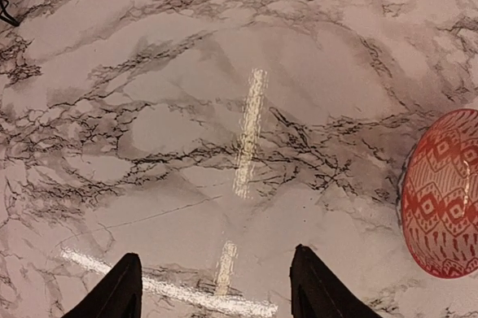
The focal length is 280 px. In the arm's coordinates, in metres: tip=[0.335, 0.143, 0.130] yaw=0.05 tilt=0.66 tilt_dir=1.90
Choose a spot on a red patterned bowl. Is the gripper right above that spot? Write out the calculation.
Red patterned bowl: at (445, 192)
Where the gripper would land: (244, 217)
Offset right in the picture ≈ 0.112 m
Offset up in the picture ≈ 0.018 m
Picture right, in the arm's axes = (cos(yaw), sin(yaw)) = (cos(0.05), sin(0.05)) = (0.999, 0.050)
Picture up, in the arm's axes = (-sin(yaw), cos(yaw)) = (-0.050, 0.999)
Move = offset right * picture right + offset up * picture up = 0.112 * (0.999, 0.050) + 0.018 * (-0.050, 0.999) = (0.111, 0.024) m
New position = tip + move = (0.335, 0.143) + (0.111, 0.024) = (0.446, 0.167) m
Length of the move = sqrt(0.111^2 + 0.024^2) = 0.114 m
Lined up (within 0.02 m)? 0.114 >= 0.02, so no
